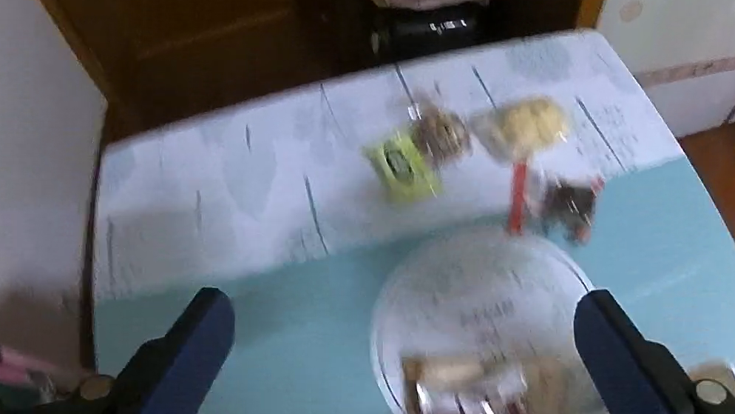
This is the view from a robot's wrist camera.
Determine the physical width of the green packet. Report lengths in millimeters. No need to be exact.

47

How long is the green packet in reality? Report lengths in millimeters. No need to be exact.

68

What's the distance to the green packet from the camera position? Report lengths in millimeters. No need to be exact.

428

